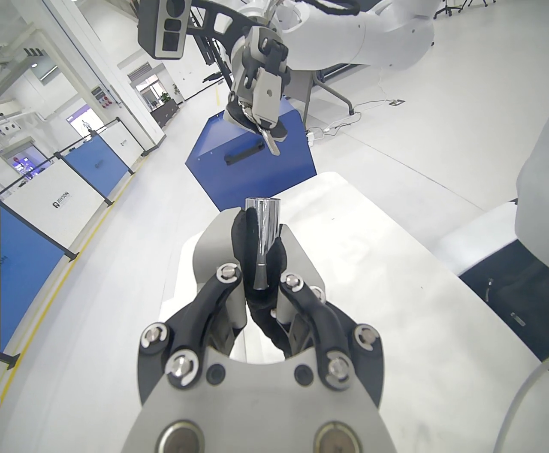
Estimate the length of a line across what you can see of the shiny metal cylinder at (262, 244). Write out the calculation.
Actual span ≈ 4.9 cm
Endpoints: (262, 198), (262, 289)
Span in pixels = 289 - 198 = 91 px
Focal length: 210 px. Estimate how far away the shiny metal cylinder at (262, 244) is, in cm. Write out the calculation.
Distance from the camera = focal length · actual span / span in pixels = 210 · 4.9 / 91 = 11.3 cm
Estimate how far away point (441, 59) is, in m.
2.447
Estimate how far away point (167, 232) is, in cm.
218.4
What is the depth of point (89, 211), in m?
3.418
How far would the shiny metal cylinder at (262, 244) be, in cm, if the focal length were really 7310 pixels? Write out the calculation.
Distance from the camera = focal length · actual span / span in pixels = 7310 · 4.9 / 91 = 393.6 cm
